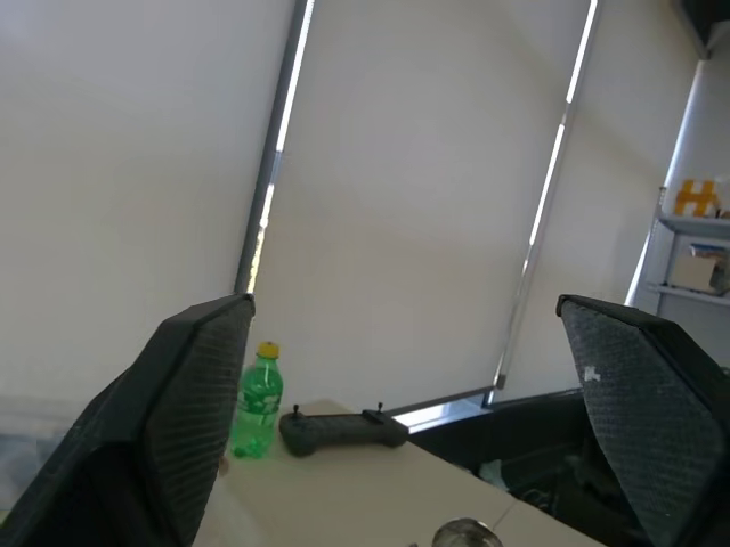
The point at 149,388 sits 0.063 meters from the camera.
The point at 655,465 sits 0.071 meters from the camera.
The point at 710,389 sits 0.062 meters from the camera.
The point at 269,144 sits 0.901 meters from the camera.
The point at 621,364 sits 0.079 meters from the camera.
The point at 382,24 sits 1.052 meters from the camera.
